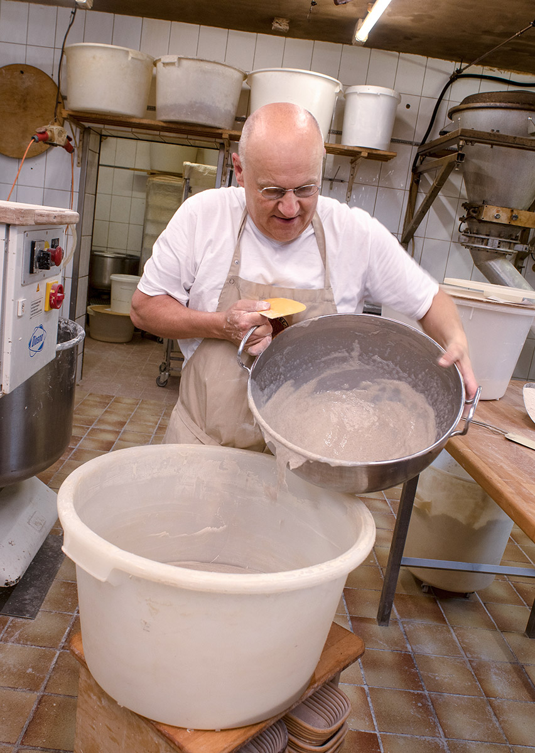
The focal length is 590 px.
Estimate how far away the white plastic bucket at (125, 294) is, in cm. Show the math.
Edges: (125, 274), (125, 313)
True size ≈ 36.1 cm
Apparent size = 313 - 274 = 39 px
Distance from the camera = focal length × true size / apparent size = 590 × 36.1 / 39 = 546.1 cm
